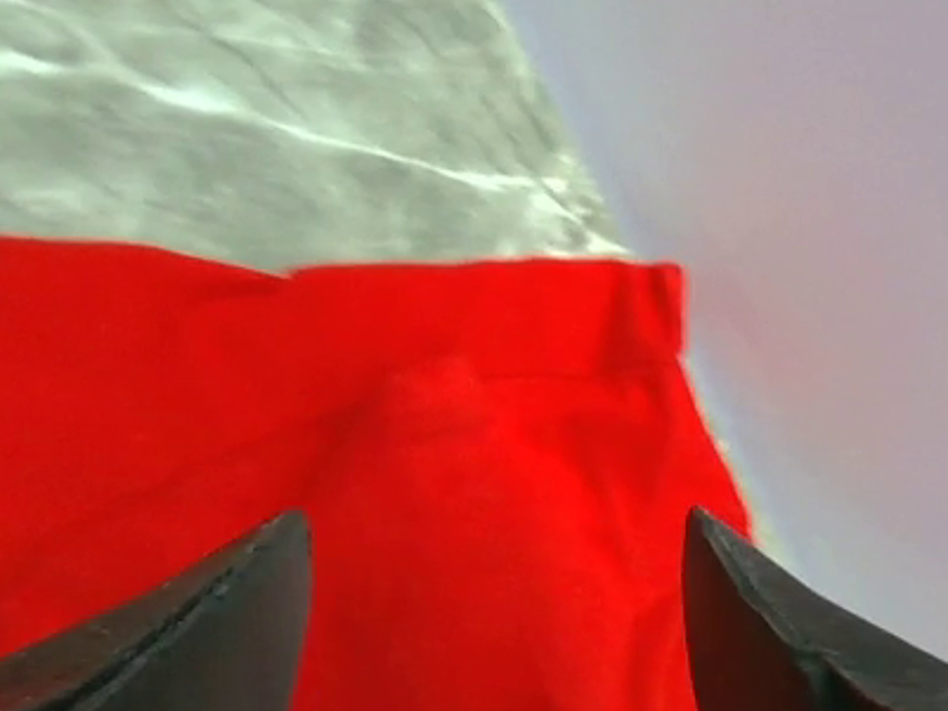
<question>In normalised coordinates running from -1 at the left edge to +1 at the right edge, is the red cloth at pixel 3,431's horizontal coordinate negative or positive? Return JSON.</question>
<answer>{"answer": "negative"}</answer>
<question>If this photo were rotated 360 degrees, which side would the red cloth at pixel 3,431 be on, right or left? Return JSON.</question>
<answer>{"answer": "left"}</answer>
